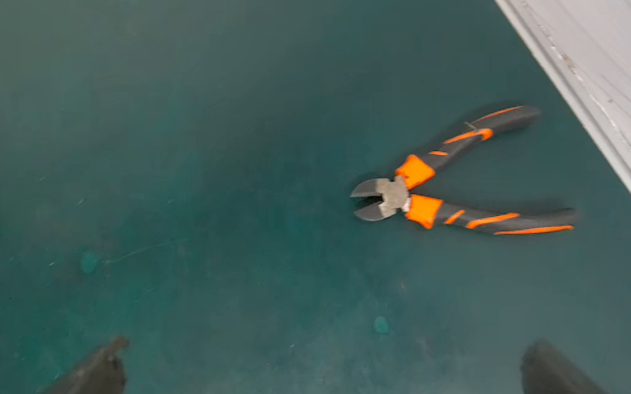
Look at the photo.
The z-distance from the camera to the surface at (408, 293) is 30cm.
The range from the camera to the surface at (12, 377) is 30cm.
The surface at (37, 358) appears at a camera distance of 30cm.
The distance between the lens and the surface at (323, 42) is 34cm.
The estimated depth of the surface at (429, 35) from the camera is 34cm.
The surface at (421, 256) lies at roughly 31cm from the camera.
The segment joining the surface at (37, 358) and the surface at (408, 293) has a length of 26cm.
